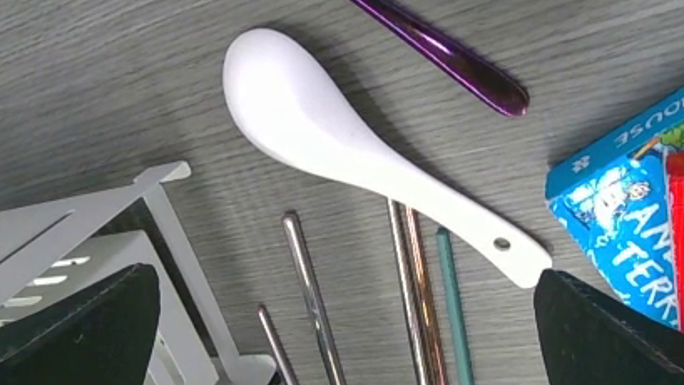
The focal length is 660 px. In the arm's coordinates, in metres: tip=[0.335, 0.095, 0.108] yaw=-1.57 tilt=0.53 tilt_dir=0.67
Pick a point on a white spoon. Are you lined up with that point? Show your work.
White spoon: at (283, 101)
Spot straight below the gripper: (439, 140)
Offset right in the picture ≈ -0.049 m
Offset up in the picture ≈ 0.014 m
Picture right, in the arm's axes = (cos(yaw), sin(yaw)) = (cos(-1.57), sin(-1.57)) = (0.001, -1.000)
Picture up, in the arm's axes = (-sin(yaw), cos(yaw)) = (1.000, 0.001)
Move = offset right × picture right + offset up × picture up = -0.049 × (0.001, -1.000) + 0.014 × (1.000, 0.001) = (0.014, 0.049) m
New position = tip + move = (0.335, 0.095) + (0.014, 0.049) = (0.349, 0.144) m
Length of the move = √(0.014² + 0.049²) = 0.051 m
Lined up (within 0.02 m)? 0.051 ≥ 0.02, so no
